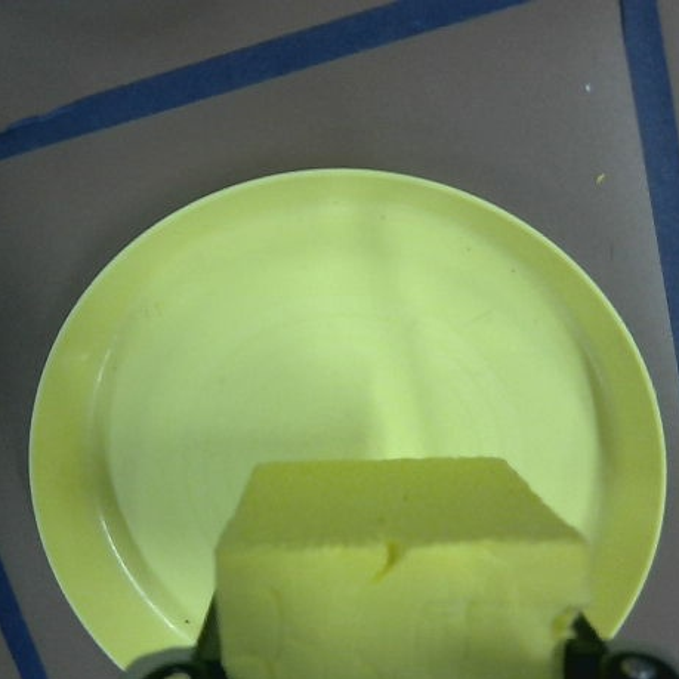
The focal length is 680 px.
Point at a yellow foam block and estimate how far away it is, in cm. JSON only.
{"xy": [404, 576], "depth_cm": 12.0}
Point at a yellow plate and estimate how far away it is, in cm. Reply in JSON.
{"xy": [345, 357], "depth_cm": 22.3}
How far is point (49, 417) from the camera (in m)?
0.227
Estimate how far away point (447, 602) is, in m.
0.120
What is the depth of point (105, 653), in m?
0.259
